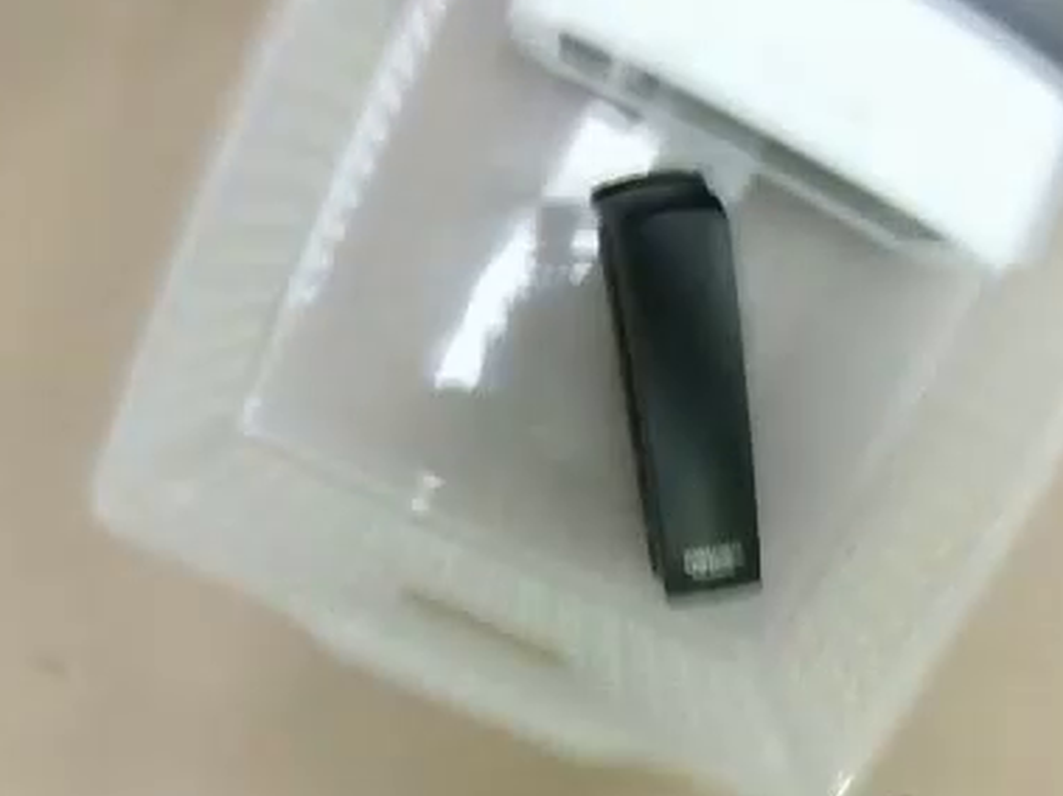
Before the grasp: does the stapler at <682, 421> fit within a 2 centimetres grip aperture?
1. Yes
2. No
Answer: 2.
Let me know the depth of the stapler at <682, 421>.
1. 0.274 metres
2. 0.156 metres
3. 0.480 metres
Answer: 1.
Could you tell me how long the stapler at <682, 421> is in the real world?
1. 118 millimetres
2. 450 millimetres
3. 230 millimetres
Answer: 1.
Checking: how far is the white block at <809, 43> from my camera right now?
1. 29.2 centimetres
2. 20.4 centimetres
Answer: 2.
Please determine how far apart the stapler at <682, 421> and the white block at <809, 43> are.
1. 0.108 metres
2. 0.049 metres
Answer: 1.
